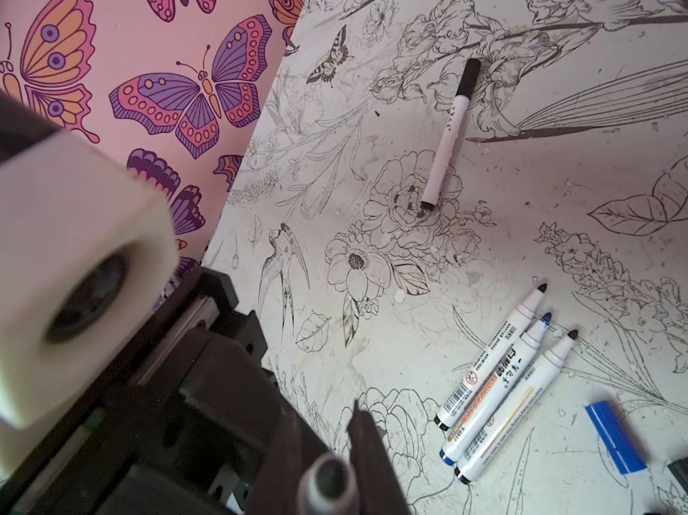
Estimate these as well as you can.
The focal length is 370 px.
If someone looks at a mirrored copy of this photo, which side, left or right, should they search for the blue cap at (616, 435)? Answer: Left.
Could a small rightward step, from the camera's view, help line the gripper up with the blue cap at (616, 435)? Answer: Yes.
